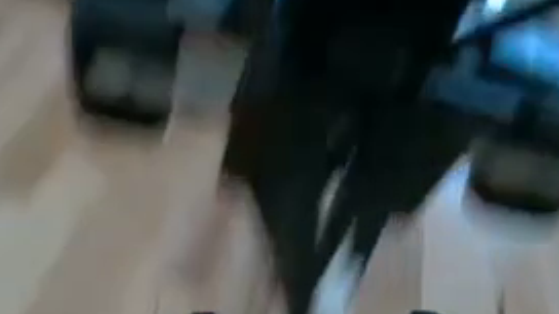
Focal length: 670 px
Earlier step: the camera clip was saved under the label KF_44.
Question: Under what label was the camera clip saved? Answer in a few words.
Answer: KF_44

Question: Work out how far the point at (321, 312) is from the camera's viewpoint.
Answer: About 20.2 centimeters.

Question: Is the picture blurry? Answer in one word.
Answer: Yes

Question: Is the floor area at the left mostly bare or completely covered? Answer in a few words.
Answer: mostly bare

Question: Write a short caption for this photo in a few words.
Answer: Blurred dark shapes over a pale brown surface

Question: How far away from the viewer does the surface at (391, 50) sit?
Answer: About 22.7 centimeters.

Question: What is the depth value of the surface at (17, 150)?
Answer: About 44.8 centimeters.

